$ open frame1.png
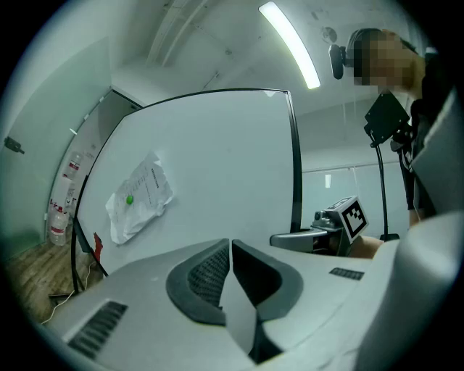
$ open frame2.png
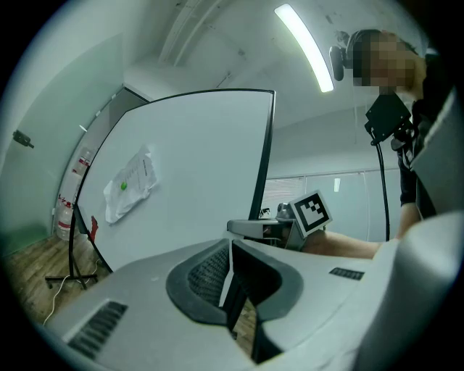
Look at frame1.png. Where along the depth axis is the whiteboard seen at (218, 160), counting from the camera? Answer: 27.5 centimeters
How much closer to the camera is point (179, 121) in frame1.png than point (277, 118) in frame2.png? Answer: 190.5 centimeters
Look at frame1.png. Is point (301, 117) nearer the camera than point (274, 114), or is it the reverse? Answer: point (274, 114)
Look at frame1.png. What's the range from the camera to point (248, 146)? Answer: 27.4 centimeters
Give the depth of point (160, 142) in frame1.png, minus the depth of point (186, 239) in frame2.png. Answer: 9.6 centimeters
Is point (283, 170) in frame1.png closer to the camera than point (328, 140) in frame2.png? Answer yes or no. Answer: yes
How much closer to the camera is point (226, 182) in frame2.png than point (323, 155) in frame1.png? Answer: 136.9 centimeters
